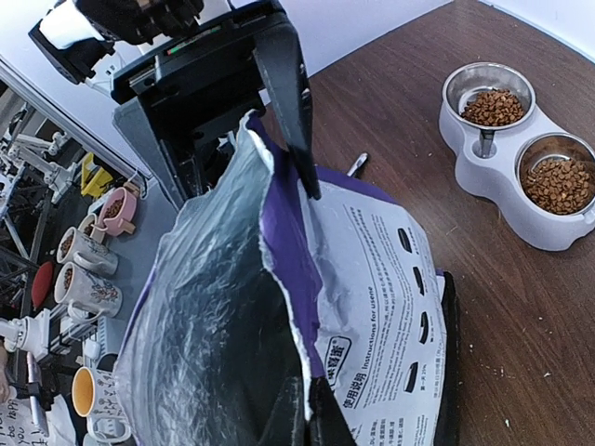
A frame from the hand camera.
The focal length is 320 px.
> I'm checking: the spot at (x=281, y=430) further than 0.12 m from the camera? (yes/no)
no
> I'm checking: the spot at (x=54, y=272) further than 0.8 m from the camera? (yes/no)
yes
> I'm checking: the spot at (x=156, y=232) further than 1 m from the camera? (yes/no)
no
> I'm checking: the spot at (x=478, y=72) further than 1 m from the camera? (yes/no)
no
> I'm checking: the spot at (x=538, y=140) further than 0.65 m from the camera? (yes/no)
no
